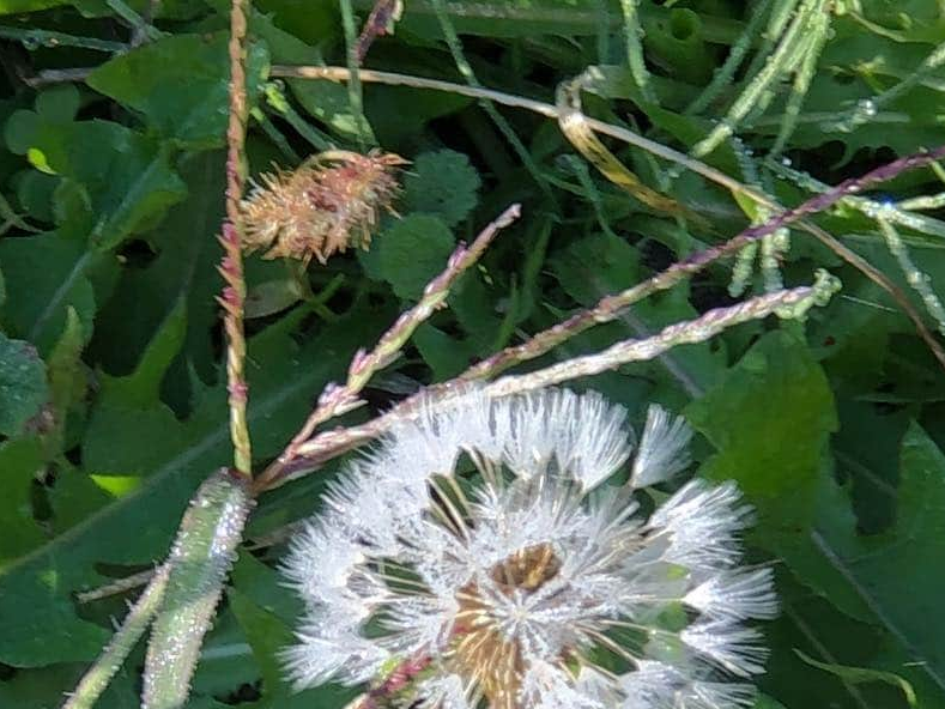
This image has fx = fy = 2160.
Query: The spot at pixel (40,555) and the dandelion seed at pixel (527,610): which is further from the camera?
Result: The spot at pixel (40,555)
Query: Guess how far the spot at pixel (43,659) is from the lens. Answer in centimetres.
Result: About 20.2 centimeters
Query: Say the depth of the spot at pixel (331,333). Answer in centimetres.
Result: About 21.8 centimeters
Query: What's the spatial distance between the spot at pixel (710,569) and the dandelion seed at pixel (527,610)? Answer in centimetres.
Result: About 1.9 centimeters
